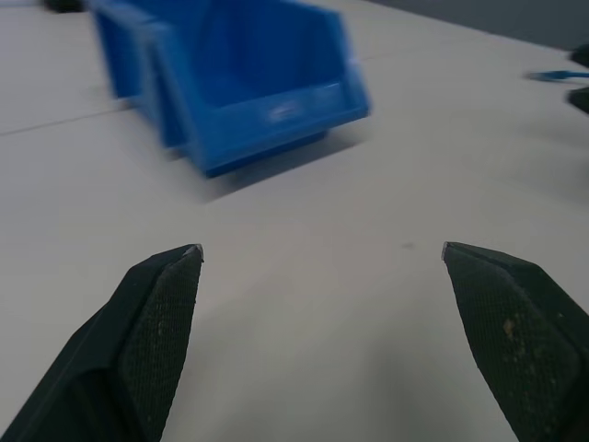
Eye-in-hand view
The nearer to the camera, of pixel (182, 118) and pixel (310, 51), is pixel (182, 118).
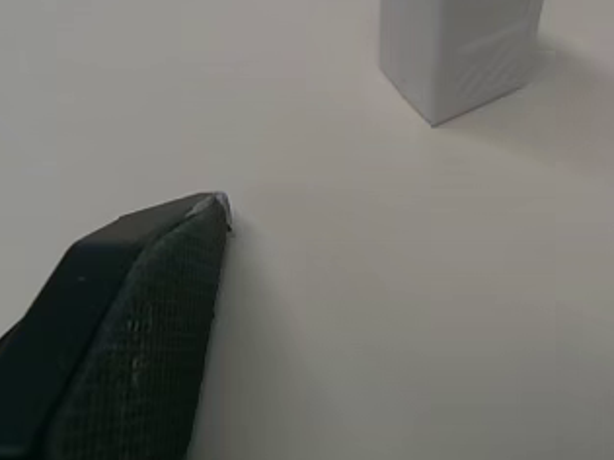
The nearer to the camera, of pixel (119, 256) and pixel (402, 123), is pixel (119, 256).
